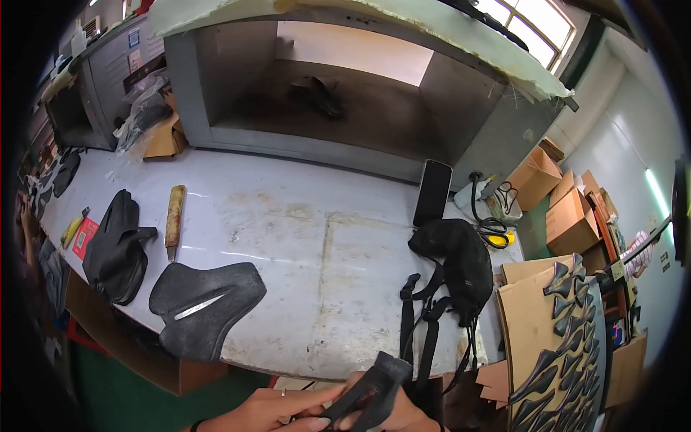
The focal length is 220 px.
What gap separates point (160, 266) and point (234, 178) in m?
0.266

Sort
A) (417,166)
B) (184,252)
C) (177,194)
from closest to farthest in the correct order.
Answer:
(184,252) < (177,194) < (417,166)

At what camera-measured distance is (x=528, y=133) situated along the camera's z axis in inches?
14.82

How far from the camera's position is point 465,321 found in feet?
1.202

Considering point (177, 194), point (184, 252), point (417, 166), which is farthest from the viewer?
point (417, 166)

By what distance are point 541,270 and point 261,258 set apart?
0.778 meters

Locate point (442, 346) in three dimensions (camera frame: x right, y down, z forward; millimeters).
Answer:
(178, 267, 354)

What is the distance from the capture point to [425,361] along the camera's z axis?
0.325m

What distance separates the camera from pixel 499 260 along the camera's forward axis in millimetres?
510

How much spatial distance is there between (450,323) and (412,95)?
0.754 metres

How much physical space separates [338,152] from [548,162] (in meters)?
2.841

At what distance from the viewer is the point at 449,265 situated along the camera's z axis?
0.402 meters

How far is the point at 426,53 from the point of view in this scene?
2.247 feet

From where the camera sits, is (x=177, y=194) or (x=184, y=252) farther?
(x=177, y=194)

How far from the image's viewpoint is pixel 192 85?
12.69 inches

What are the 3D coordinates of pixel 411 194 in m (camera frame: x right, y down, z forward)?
(0.148, -0.042, 0.546)

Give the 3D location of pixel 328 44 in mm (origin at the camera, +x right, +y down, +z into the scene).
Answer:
(-91, -637, 671)

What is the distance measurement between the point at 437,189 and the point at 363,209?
0.595 ft

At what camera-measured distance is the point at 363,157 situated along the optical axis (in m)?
0.510

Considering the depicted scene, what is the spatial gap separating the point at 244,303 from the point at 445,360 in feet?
1.288

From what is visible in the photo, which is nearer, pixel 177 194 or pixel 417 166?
pixel 177 194

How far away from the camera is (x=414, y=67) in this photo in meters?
0.733

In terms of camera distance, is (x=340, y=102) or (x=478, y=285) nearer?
(x=478, y=285)
